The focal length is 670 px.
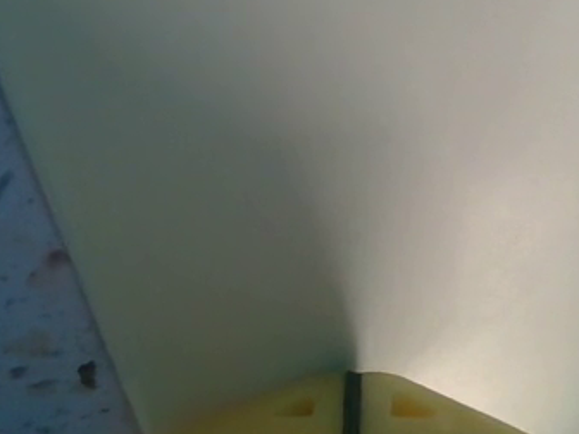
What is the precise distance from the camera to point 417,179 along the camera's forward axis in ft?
0.273

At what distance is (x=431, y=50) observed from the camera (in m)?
0.075

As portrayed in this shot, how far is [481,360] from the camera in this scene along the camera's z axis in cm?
10.9

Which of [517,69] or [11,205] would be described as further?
[517,69]

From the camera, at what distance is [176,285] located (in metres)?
0.073

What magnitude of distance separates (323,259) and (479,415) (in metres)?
0.026

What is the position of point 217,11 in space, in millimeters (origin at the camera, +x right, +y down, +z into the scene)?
(-7, -19, 61)

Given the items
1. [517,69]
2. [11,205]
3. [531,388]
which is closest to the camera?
[11,205]

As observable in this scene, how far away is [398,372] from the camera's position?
9.9 centimetres

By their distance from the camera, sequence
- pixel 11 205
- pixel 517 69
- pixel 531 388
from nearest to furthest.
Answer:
pixel 11 205 < pixel 517 69 < pixel 531 388

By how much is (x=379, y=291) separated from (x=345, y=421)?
0.061 ft

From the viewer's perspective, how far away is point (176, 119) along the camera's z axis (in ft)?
0.211

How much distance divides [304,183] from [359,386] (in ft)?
0.090

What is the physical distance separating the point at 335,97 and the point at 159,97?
2.0 cm

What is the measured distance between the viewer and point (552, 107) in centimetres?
9.0

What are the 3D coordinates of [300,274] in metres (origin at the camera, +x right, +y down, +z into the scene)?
(0.001, 0.007, 0.081)

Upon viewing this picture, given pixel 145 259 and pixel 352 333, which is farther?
pixel 352 333

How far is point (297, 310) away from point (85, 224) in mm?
29

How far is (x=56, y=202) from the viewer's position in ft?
0.205

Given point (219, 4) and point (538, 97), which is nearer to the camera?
point (219, 4)

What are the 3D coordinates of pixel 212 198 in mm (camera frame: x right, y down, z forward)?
(-8, -2, 70)

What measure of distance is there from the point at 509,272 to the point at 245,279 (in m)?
0.046

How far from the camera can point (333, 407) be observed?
80 millimetres
